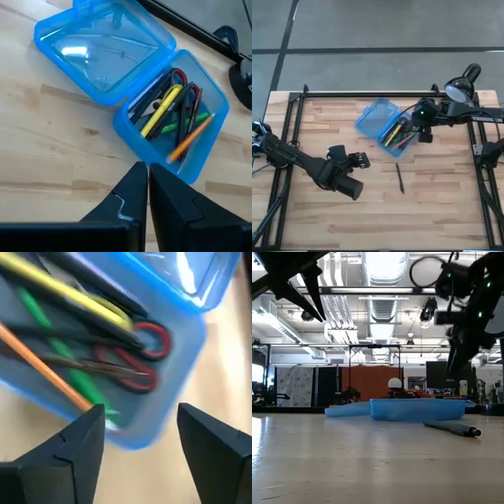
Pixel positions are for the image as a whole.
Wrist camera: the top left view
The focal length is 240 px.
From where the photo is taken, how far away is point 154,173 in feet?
0.295

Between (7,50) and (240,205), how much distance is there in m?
0.424

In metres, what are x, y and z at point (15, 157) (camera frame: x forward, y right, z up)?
(0.238, -0.112, -0.032)

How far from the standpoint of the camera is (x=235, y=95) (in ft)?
1.754

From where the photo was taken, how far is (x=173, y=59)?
404 millimetres

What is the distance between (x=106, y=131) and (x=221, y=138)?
246 mm

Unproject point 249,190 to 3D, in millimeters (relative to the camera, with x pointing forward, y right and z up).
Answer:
(436, 229, -120)

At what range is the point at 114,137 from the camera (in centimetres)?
31.4

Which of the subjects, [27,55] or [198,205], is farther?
[27,55]

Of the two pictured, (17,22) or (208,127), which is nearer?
(17,22)

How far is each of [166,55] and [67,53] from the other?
0.164m

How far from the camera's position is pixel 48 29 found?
0.309m

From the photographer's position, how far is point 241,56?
58.0cm

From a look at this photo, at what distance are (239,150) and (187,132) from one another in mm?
158

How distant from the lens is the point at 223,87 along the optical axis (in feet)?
1.706

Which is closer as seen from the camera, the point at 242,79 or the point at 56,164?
the point at 56,164

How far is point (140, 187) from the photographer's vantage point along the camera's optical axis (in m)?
0.078

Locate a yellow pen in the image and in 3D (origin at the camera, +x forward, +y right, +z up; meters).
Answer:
(160, 113), at (0.356, 0.051, 0.018)
